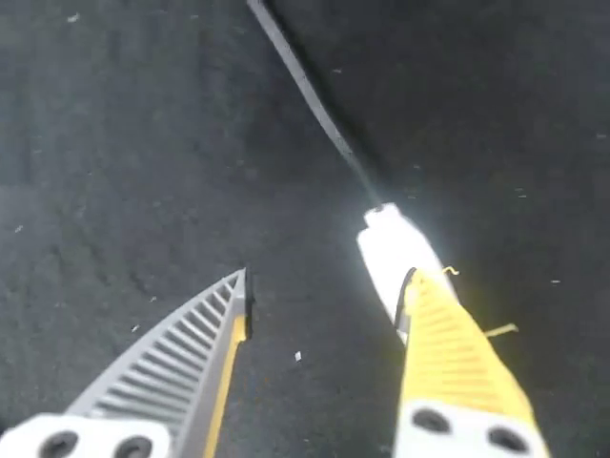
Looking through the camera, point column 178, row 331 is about 4 in away.
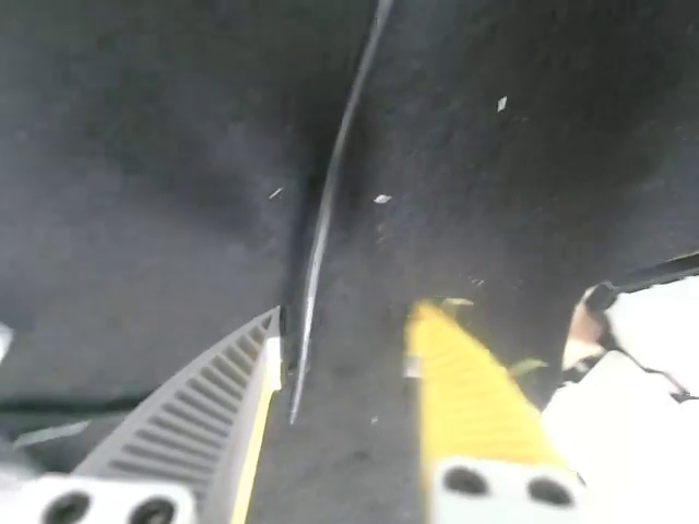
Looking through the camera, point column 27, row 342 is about 5 in away.
